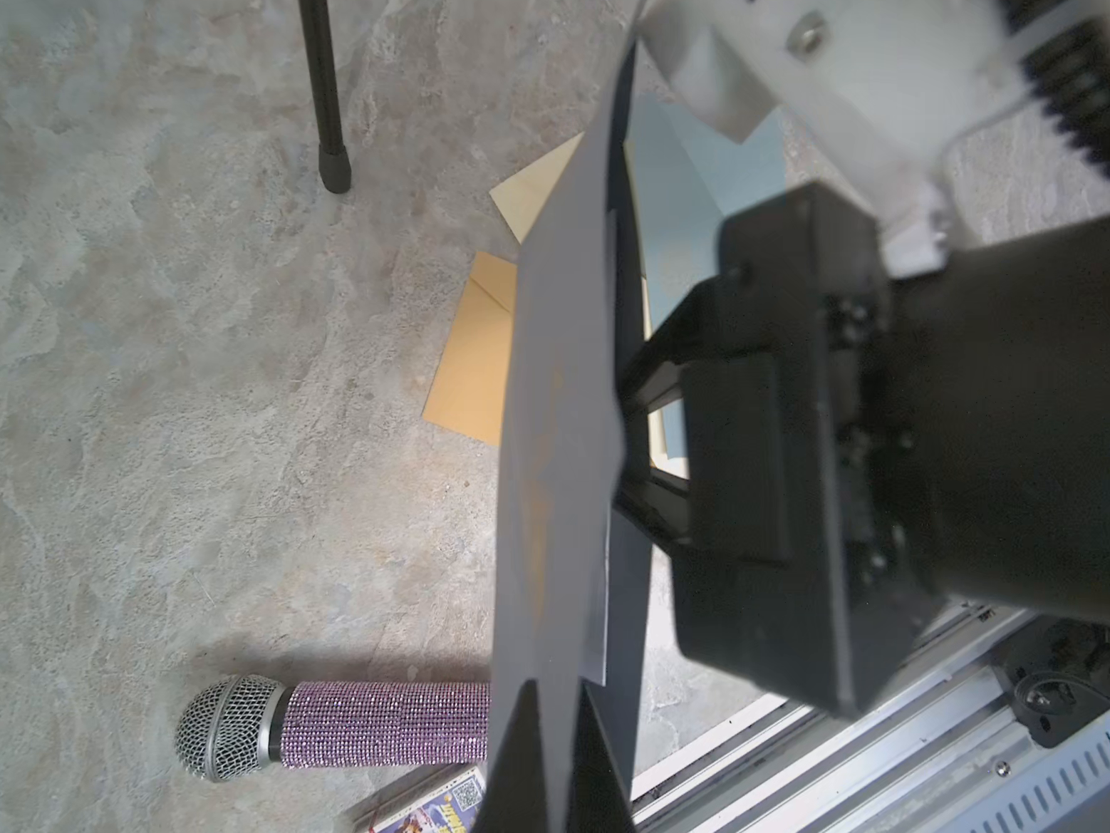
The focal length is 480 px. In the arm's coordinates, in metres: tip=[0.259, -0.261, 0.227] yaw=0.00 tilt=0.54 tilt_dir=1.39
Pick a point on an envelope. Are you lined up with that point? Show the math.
Envelope: pixel (466, 397)
Going straight down, the gripper lands at: (523, 533)
Error right in the picture: about -0.037 m
Error up in the picture: about 0.081 m
Picture right, in the arm's axes = (cos(yaw), sin(yaw)) = (cos(0.00), sin(0.00)) = (1.000, 0.000)
Picture up, in the arm's axes = (-sin(yaw), cos(yaw)) = (0.000, 1.000)
Move = error right * picture right + error up * picture up = -0.037 * (1.000, 0.000) + 0.081 * (0.000, 1.000) = (-0.037, 0.081) m
Target = tip + move = (0.259, -0.261) + (-0.037, 0.081) = (0.222, -0.180) m
Distance to move = sqrt((-0.037)^2 + 0.081^2) = 0.089 m
Lined up (within 0.02 m)? 0.089 >= 0.02, so no
